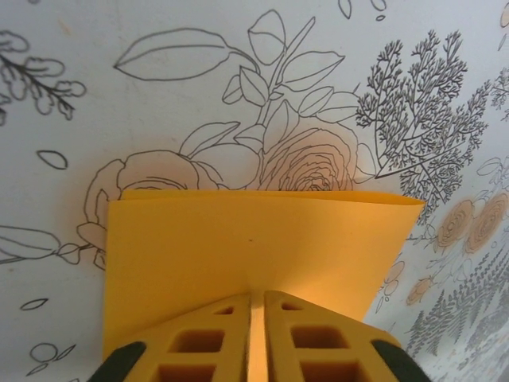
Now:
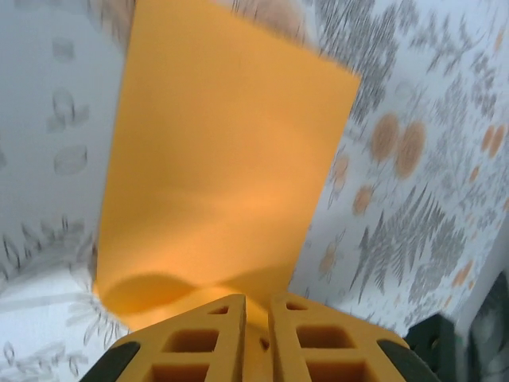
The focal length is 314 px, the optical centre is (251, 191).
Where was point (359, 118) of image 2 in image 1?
[425, 218]
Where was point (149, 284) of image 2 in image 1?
out of view
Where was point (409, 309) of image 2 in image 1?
[466, 355]
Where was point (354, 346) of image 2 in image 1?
on the gripper
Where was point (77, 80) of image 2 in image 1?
[57, 321]
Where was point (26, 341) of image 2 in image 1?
out of view
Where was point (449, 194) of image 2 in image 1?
out of view
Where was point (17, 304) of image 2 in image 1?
out of view
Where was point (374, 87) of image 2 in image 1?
[449, 180]
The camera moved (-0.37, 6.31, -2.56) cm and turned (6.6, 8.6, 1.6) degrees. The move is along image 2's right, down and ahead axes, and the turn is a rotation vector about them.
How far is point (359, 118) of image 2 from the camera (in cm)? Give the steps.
Same point in image 1: (425, 218)
Lens distortion: small
Without the rotation = (425, 218) rotated by (-6.6, -8.6, -1.6) degrees = (371, 248)
Shift in y = 248 - 118 = 130 px
Pixels from centre = 248 - 191 = 57 px
Depth = (focal length * move down - pixels from centre * move ahead) / shift = (314 * 6.31 - 57 * (-2.56)) / 130 = (1981.34 - (-145.92)) / 130 = 2127.26 / 130 = 16.4 cm
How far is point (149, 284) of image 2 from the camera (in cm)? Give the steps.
Same point in image 1: out of view, so can't triangulate
Estimated depth: about 11.2 cm
